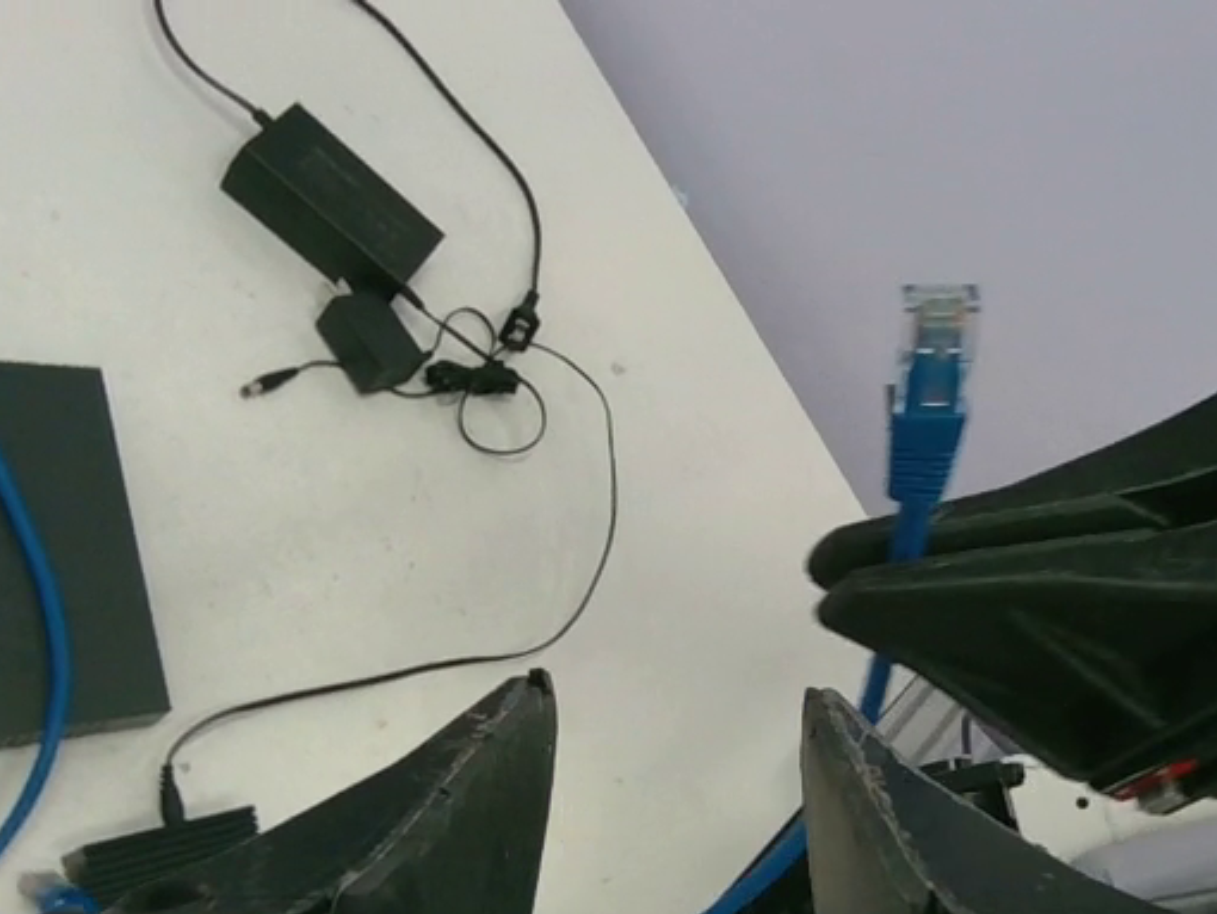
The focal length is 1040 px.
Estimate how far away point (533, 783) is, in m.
0.14
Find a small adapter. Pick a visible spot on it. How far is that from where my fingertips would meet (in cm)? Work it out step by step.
Where the fingertips would meet: pixel (672, 703), depth ≈ 14.9 cm
Small adapter: pixel (301, 184), depth ≈ 55.0 cm
Ahead = object depth - fingertip depth = 55.0 - 14.9 = 40.1 cm
Right of the fingertips ≈ -21.2 cm
Down from the fingertips ≈ -23.2 cm
Distance = √(ahead² + right² + down²) = √(40.1² + (-21.2)² + (-23.2)²) = 50.9 cm
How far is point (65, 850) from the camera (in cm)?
40.0
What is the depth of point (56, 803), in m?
0.40
